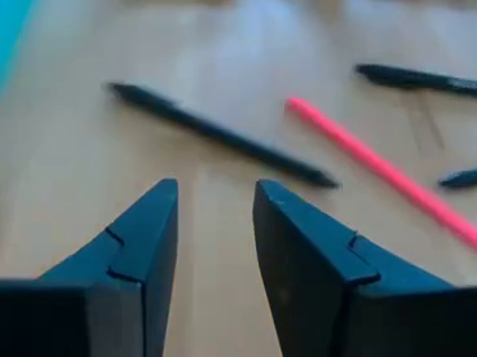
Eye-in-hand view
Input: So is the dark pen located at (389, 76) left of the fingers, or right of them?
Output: Right.
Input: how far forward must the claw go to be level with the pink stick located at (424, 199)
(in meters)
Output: 0.096 meters.
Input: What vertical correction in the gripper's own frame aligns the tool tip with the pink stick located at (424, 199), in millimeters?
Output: 54 millimeters down.
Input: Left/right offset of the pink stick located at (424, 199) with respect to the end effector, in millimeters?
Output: 118 millimeters right.
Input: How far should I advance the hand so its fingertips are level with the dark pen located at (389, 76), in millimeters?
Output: 161 millimeters.
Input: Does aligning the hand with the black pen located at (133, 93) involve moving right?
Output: No.
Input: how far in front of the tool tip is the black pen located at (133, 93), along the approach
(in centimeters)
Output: 13.2 centimeters.
